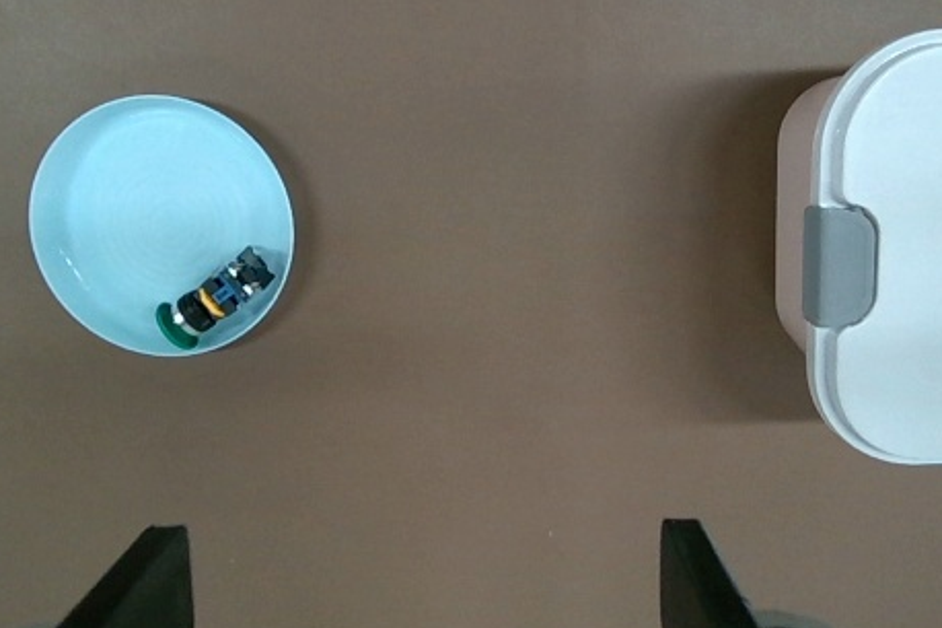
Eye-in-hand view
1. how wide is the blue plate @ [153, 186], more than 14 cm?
yes
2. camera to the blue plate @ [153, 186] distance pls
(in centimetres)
I'd say 56.6 cm.
